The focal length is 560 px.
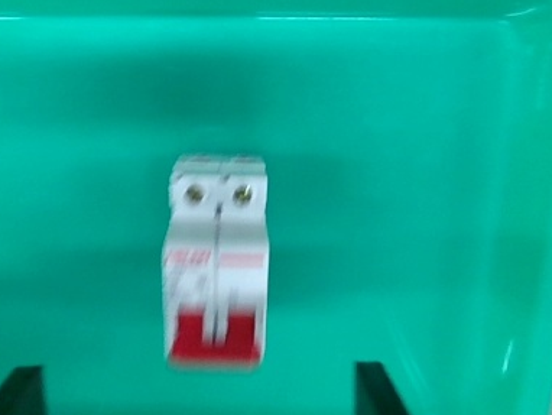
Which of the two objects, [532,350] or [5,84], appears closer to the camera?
[5,84]

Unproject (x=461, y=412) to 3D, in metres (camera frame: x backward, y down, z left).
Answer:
(-0.295, 0.103, -0.093)

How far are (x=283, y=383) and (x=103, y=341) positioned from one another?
0.300 ft

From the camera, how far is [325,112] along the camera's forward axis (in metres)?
0.24

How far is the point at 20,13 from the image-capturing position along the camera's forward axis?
0.703ft

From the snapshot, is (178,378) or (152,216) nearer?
(152,216)

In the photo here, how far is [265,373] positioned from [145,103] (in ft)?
0.47

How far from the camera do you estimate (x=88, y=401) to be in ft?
0.92

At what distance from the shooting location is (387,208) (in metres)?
0.26

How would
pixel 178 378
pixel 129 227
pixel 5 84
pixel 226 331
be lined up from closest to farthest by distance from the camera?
pixel 226 331
pixel 5 84
pixel 129 227
pixel 178 378

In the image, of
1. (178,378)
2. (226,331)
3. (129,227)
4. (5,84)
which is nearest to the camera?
(226,331)

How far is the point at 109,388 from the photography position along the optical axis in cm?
28.0

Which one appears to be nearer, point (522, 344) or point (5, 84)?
point (5, 84)

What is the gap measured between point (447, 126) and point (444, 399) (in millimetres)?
141

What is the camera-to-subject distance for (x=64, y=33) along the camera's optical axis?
22.0cm

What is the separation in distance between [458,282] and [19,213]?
205 mm

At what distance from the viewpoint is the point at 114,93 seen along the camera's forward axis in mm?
230

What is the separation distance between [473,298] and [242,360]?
0.13 m

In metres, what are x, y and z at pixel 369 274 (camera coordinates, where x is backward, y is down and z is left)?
(-0.267, 0.031, -0.043)

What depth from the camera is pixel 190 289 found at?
192 millimetres

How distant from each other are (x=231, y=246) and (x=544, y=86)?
0.473 feet

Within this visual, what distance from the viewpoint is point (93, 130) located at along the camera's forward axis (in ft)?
0.77

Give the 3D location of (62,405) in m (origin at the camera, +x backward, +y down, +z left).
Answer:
(-0.282, 0.100, 0.108)
